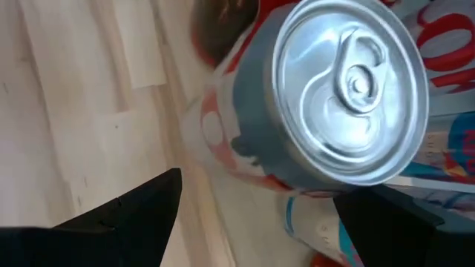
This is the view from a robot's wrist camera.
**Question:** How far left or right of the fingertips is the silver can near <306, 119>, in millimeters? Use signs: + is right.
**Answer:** 8

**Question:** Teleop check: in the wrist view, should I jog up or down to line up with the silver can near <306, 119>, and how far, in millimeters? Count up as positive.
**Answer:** 37

